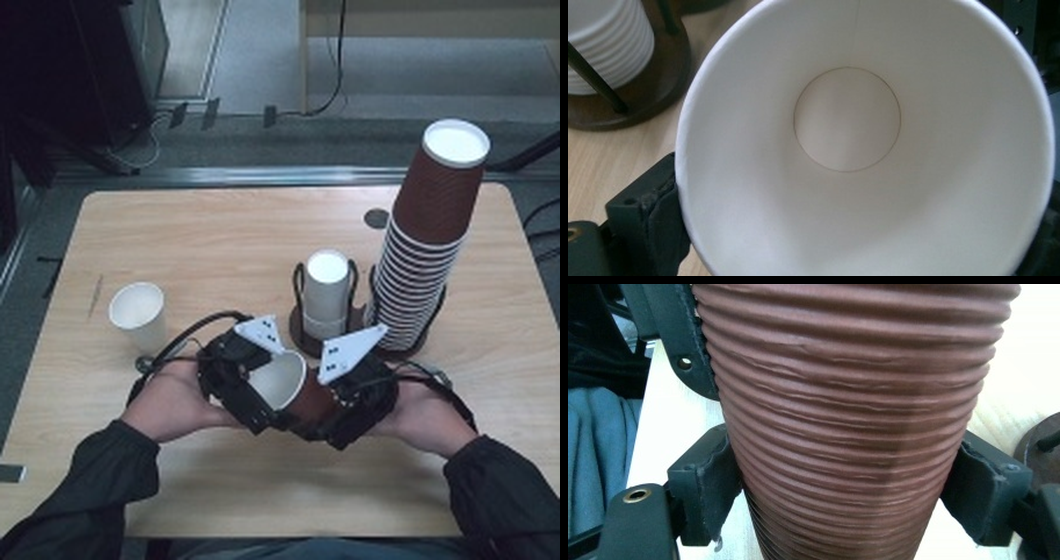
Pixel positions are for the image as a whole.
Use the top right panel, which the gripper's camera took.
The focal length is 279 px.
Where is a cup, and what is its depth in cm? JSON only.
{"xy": [864, 154], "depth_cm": 14.3}
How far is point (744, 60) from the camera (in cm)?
7.6
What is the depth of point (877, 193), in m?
0.118
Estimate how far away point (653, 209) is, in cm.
6.4
